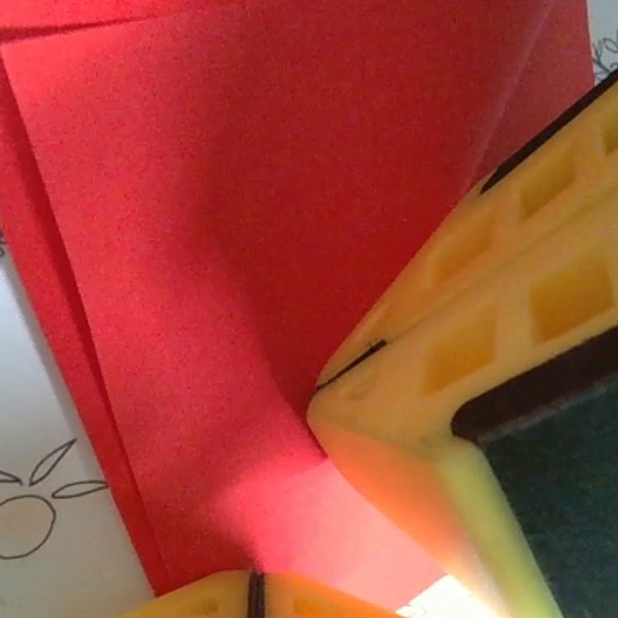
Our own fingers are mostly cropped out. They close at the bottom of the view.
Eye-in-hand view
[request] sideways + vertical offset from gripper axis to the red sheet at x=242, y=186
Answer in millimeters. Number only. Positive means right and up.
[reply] -2, 57
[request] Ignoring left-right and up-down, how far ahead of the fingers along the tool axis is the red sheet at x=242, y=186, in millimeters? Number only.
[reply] 13
